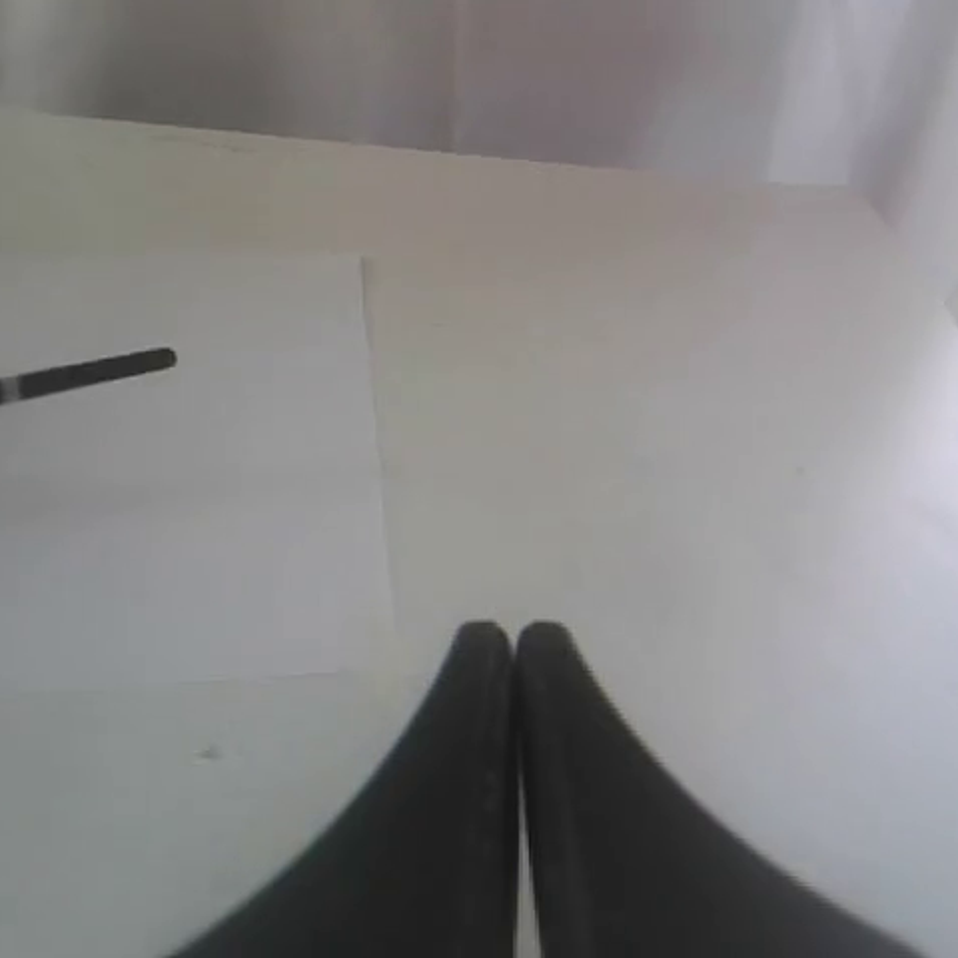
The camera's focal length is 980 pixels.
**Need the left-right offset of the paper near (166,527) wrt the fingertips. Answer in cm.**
12.0 cm left

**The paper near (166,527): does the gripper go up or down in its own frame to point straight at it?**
down

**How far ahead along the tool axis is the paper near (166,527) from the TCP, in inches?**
approx. 9.1 in

